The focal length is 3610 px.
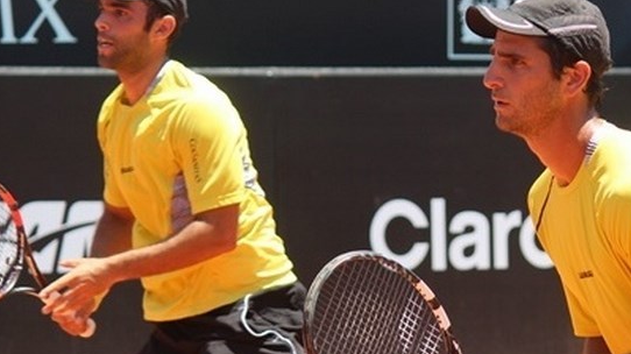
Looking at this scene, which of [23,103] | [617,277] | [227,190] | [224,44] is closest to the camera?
[617,277]

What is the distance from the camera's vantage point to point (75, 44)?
20101 mm

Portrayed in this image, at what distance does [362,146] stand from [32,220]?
180 cm

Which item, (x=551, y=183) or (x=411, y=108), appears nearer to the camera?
(x=551, y=183)

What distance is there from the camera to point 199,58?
67.4ft

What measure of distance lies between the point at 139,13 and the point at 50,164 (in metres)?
5.79

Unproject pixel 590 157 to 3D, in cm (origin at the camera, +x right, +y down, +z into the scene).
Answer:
(59, -4, 774)

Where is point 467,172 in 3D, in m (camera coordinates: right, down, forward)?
(0.76, -0.02, 18.11)

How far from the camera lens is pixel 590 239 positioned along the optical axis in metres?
7.66

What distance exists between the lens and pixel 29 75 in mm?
17288

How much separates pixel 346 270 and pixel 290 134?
6486 mm

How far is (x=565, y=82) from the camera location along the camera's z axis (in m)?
7.73

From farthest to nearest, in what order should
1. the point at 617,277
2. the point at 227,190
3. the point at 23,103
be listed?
the point at 23,103 > the point at 227,190 > the point at 617,277

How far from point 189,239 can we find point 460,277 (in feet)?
23.7

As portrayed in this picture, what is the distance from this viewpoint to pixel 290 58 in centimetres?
2072

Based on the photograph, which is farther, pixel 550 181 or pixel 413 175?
pixel 413 175

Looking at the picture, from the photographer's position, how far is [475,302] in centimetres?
1800

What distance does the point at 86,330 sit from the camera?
11.2 m

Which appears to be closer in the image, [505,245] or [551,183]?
[551,183]

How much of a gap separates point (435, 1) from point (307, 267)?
3.70 metres

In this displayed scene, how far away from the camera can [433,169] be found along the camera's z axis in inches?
710

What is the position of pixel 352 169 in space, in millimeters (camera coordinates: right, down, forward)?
(182, -38, 17906)

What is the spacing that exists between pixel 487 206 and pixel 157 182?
691 cm
